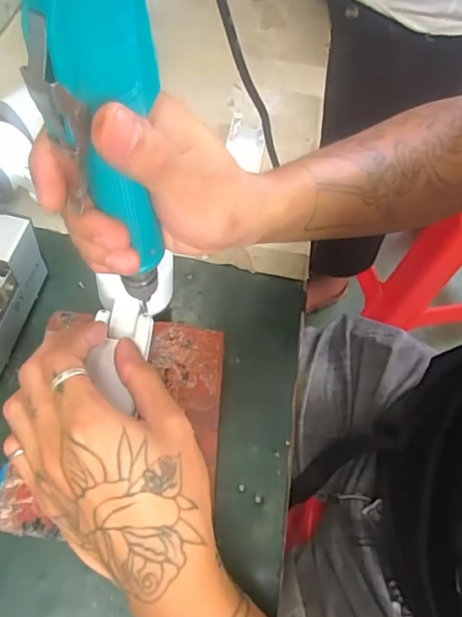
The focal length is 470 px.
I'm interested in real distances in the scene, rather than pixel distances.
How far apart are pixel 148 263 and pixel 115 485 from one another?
115mm

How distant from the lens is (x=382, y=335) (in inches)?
22.04

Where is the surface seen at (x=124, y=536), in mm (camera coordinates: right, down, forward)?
(-54, 109, 237)

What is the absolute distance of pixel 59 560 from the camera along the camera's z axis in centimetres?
30.9

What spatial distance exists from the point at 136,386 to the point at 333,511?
0.337 meters

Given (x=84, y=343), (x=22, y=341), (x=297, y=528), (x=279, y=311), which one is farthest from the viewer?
(x=297, y=528)

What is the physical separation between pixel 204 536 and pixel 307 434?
0.324 meters

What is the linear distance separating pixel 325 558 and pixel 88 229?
0.443m

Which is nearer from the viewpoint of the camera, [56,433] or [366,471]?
[56,433]

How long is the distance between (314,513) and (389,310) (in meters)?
0.590

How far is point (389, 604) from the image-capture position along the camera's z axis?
0.452 meters

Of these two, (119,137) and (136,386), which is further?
(136,386)

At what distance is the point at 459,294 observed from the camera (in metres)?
1.404

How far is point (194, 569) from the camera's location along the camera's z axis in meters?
0.239

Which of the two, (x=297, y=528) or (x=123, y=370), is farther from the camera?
(x=297, y=528)

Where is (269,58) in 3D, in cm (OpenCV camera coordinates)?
(4.5, -30.5, 55.9)

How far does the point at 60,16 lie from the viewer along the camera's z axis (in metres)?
0.139

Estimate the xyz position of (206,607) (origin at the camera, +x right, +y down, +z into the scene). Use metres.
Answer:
(-0.013, 0.137, 0.235)

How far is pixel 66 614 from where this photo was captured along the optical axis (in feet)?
0.983

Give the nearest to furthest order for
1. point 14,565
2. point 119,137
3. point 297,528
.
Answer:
point 119,137 → point 14,565 → point 297,528

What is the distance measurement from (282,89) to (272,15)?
0.488 ft

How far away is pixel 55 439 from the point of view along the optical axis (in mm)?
241

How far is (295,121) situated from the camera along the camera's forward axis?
514 mm
